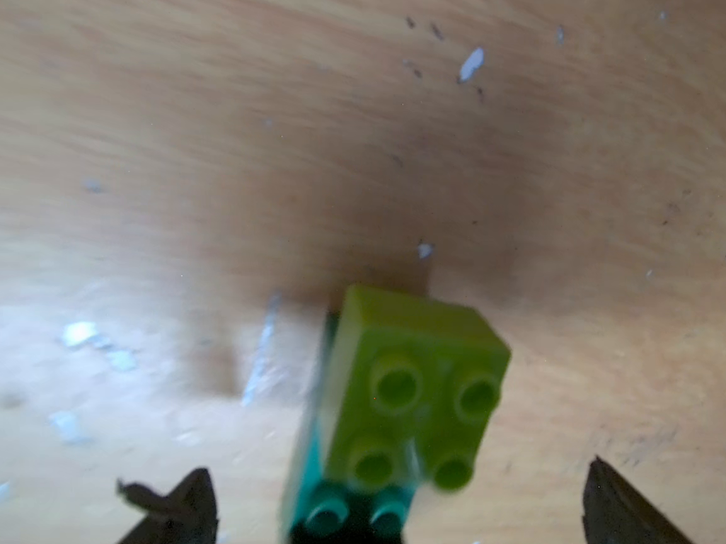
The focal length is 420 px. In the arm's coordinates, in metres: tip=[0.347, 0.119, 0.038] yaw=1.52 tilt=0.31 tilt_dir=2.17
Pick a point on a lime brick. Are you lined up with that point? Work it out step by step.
Lime brick: pixel (415, 390)
Where the gripper would land: (368, 406)
Gap right in the picture ≈ 0.000 m
Gap up in the picture ≈ 0.032 m
Picture right, in the arm's axes = (cos(yaw), sin(yaw)) = (cos(1.52), sin(1.52)) = (0.051, 0.999)
Picture up, in the arm's axes = (-sin(yaw), cos(yaw)) = (-0.999, 0.051)
Move = gap right × picture right + gap up × picture up = 0.000 × (0.051, 0.999) + 0.032 × (-0.999, 0.051) = (-0.032, 0.002) m
Goal = tip + move = (0.347, 0.119) + (-0.032, 0.002) = (0.315, 0.121) m
Distance to move = √((-0.032)² + 0.002²) = 0.032 m
Lined up (within 0.02 m)? 0.032 ≥ 0.02, so no
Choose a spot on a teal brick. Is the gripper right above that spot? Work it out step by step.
Teal brick: pixel (326, 512)
Where the gripper would land: (368, 406)
Gap right in the picture ≈ -0.014 m
Gap up in the picture ≈ -0.012 m
Picture right, in the arm's axes = (cos(yaw), sin(yaw)) = (cos(1.52), sin(1.52)) = (0.051, 0.999)
Picture up, in the arm's axes = (-sin(yaw), cos(yaw)) = (-0.999, 0.051)
Move = gap right × picture right + gap up × picture up = -0.014 × (0.051, 0.999) + (-0.012) × (-0.999, 0.051) = (0.011, -0.015) m
Goal = tip + move = (0.347, 0.119) + (0.011, -0.015) = (0.358, 0.104) m
Distance to move = √(0.011² + (-0.015)²) = 0.019 m
Lined up (within 0.02 m)? 0.019 < 0.02, so yes
